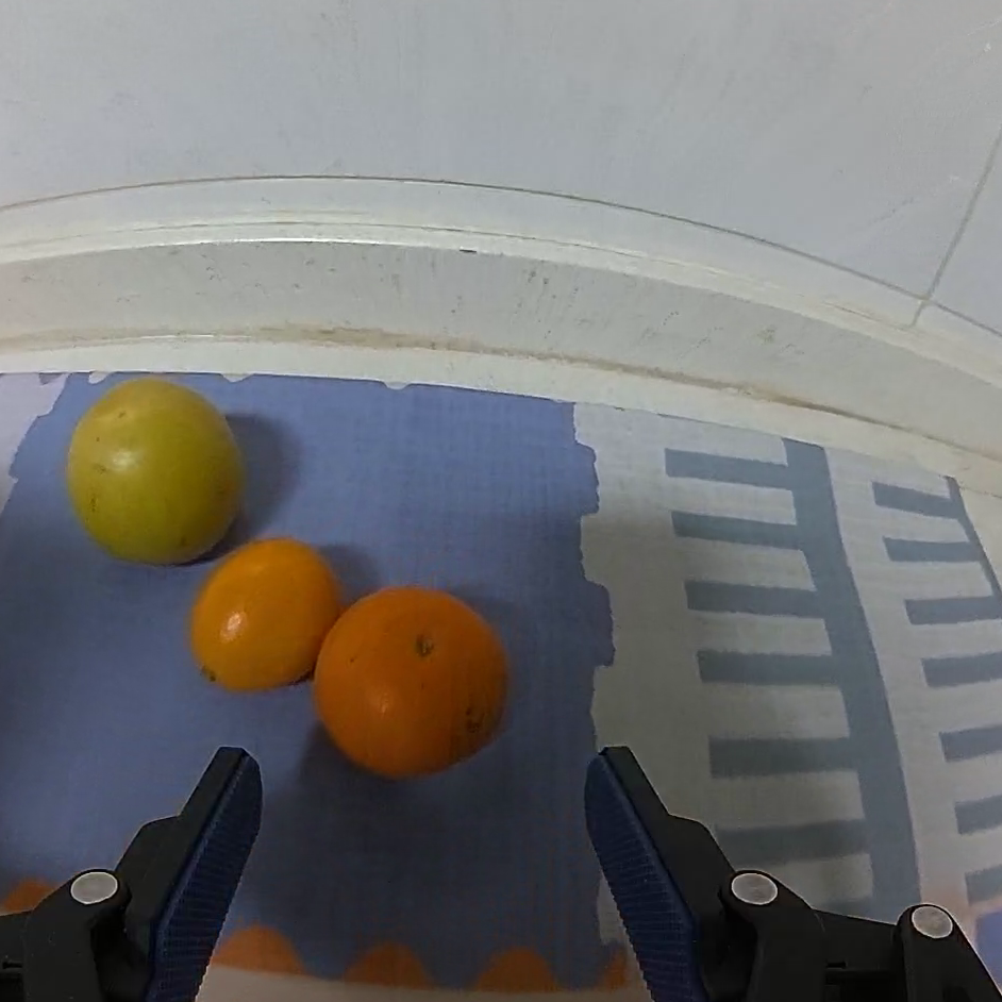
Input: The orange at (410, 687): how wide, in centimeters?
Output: 4.0 centimeters.
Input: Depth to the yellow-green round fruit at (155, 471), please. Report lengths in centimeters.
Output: 14.6 centimeters.
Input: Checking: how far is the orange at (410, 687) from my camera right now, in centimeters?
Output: 12.6 centimeters.
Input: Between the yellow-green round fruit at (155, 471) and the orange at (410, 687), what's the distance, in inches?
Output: 3.1 inches.
